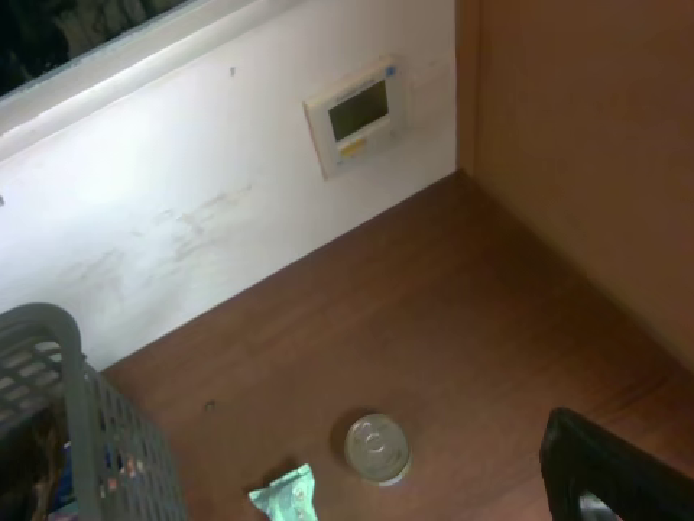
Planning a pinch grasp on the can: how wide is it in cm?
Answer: 7.7
